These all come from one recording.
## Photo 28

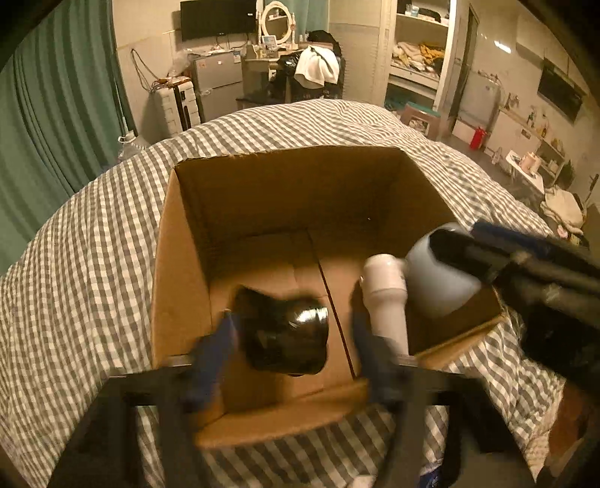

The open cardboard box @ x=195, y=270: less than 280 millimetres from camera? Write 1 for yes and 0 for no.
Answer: 1
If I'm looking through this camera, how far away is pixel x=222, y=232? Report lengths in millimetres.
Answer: 228 millimetres
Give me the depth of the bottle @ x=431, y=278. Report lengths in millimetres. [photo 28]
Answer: 161 millimetres
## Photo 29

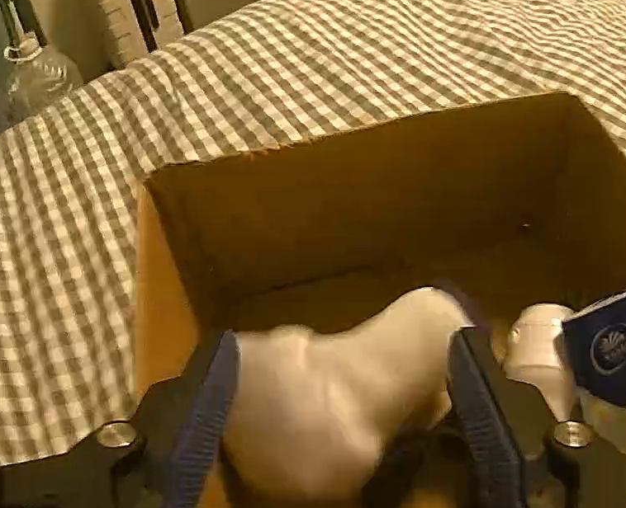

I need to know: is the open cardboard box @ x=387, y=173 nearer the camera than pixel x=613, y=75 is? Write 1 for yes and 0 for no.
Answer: 1
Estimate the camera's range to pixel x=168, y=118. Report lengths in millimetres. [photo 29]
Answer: 420 millimetres
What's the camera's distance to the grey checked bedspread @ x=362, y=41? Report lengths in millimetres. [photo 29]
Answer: 470 millimetres
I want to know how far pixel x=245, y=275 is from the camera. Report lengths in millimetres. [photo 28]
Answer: 229 millimetres
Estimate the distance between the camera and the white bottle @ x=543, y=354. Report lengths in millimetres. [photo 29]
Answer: 216 millimetres
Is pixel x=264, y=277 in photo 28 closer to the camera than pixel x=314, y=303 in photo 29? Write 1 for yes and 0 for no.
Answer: 1
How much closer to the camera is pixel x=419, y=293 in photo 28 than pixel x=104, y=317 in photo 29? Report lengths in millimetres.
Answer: 153 millimetres
